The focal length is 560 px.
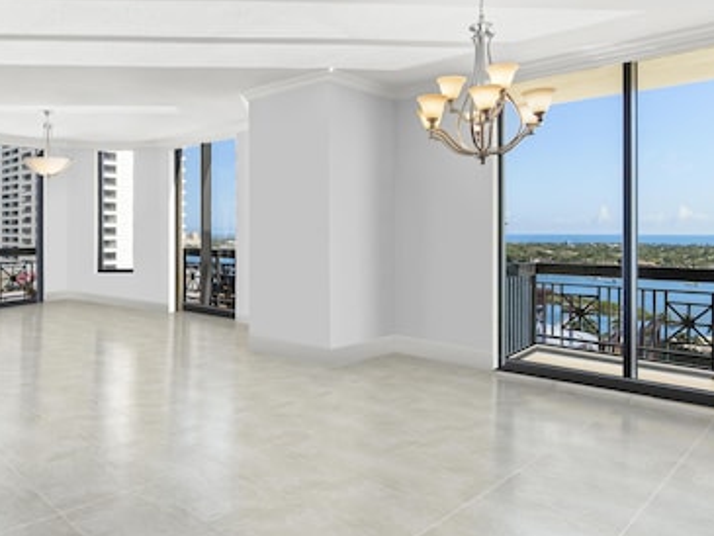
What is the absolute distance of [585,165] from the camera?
5.41 metres

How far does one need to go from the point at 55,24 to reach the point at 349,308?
326cm

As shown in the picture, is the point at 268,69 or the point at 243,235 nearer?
the point at 268,69

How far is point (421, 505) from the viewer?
253 cm

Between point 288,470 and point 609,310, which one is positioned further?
point 609,310

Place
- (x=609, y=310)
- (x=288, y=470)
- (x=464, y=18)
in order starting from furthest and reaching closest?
(x=609, y=310) → (x=464, y=18) → (x=288, y=470)

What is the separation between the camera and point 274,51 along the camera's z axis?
415cm

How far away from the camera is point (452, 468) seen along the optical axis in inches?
116

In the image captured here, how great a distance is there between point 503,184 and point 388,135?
1.24 meters

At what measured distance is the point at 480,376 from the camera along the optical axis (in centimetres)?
486

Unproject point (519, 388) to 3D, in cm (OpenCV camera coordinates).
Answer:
(124, 92, 455)

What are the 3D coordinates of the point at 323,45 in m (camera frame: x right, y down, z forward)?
(-0.25, -1.64, 4.04)

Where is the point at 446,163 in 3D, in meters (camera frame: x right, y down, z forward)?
(0.82, -0.98, 5.26)

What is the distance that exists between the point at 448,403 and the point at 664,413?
1.40 meters

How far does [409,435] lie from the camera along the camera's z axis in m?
3.40

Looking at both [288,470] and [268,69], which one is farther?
[268,69]

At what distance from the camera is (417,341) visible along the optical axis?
5.50 m

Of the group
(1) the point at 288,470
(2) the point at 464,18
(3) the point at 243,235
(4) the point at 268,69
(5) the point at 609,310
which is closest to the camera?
(1) the point at 288,470

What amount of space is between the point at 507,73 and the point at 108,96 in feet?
13.5

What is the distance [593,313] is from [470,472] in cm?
335

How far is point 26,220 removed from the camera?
8.35m

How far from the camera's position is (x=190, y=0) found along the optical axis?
123 inches

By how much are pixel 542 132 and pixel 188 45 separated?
122 inches
